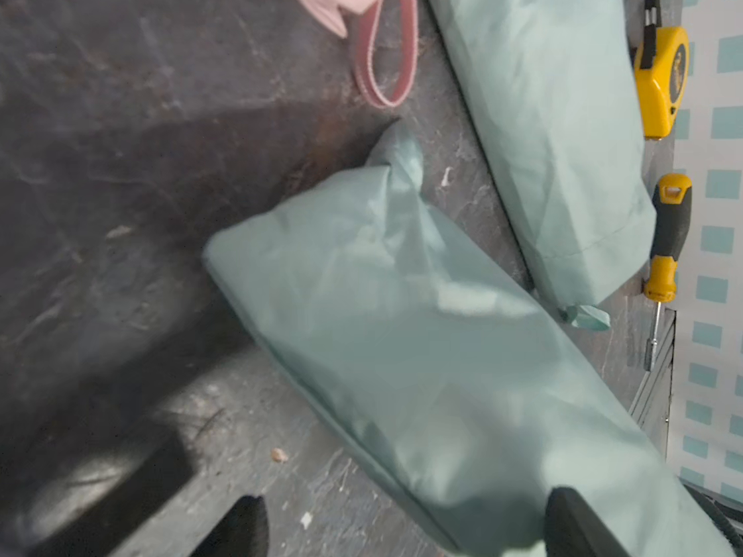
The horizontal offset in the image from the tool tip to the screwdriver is 23 cm right.
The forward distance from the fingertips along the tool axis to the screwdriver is 30 cm.
